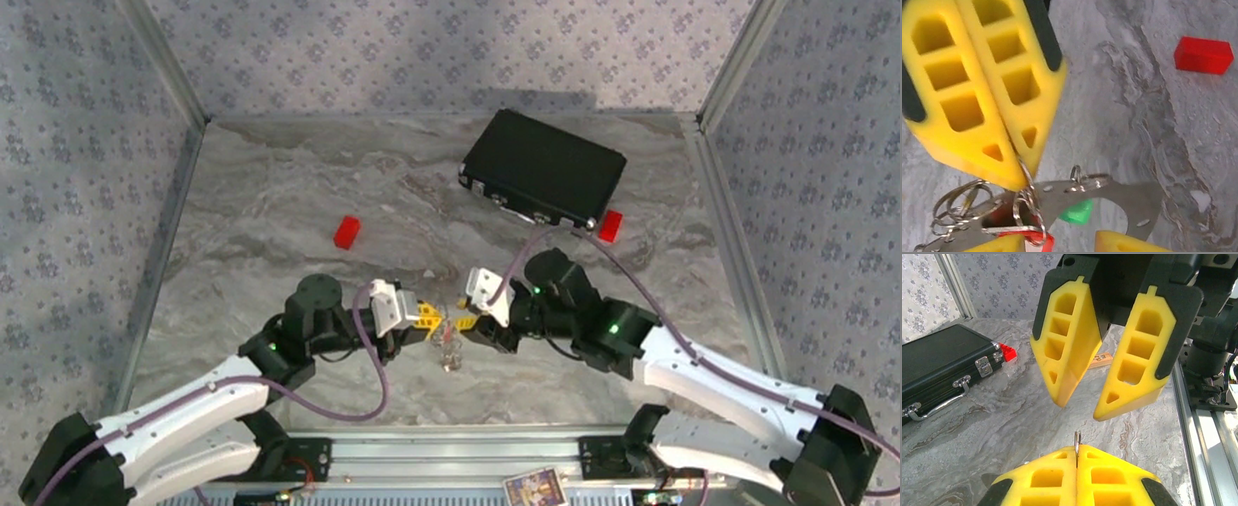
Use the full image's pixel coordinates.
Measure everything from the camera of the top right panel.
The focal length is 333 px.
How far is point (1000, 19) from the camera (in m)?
0.105
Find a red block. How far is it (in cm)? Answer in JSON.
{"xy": [1203, 55], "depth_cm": 38.8}
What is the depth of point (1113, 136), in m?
0.346
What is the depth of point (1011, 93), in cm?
10.6
